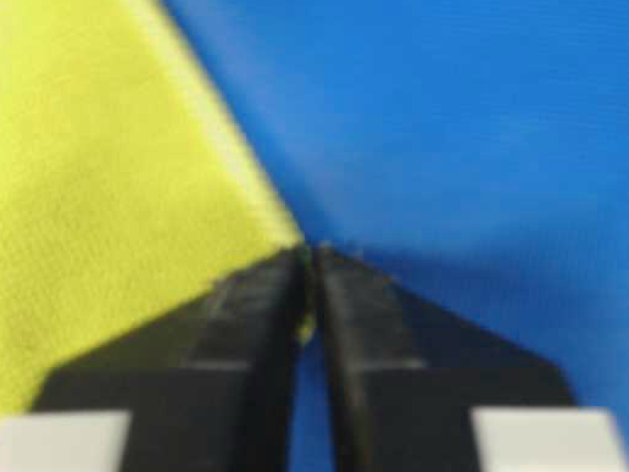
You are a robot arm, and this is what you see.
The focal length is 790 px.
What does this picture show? It shows a blurry close-up of dark gripper fingers at the edge of a yellow piece of material beside a blue surface.
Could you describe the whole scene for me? A yellow, finely textured piece of material with a pale edge lies at the left, against a bright blue surface. Two dark gripper fingers with white patches reach in from the bottom and meet near the middle. The view is close up and rather blurry.
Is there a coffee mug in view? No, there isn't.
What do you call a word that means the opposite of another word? A word with the opposite meaning is called an antonym.
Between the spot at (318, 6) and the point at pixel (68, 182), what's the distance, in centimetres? 7.0 cm
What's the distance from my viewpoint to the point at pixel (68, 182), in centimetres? 17.7 cm
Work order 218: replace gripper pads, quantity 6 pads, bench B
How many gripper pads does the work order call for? 6 pads
